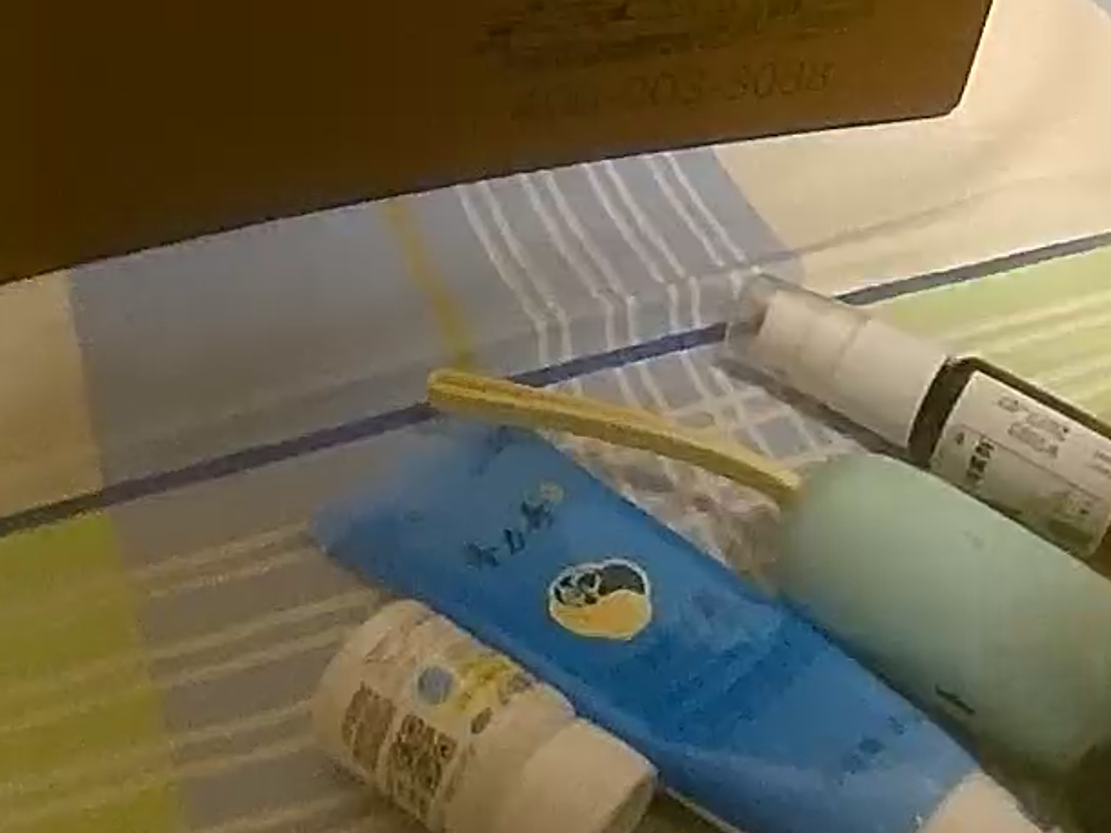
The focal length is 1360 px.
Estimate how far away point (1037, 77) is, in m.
0.326
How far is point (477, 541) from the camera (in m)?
0.237
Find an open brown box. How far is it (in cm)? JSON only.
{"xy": [179, 30], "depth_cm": 23.0}
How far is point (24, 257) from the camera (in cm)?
26.4
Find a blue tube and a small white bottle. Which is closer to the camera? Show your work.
Blue tube: pixel (691, 666), depth ≈ 21.4 cm
Small white bottle: pixel (479, 750), depth ≈ 19.1 cm
Compare the depths: 19.1 < 21.4
Answer: small white bottle
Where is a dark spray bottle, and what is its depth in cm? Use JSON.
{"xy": [980, 419], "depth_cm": 23.5}
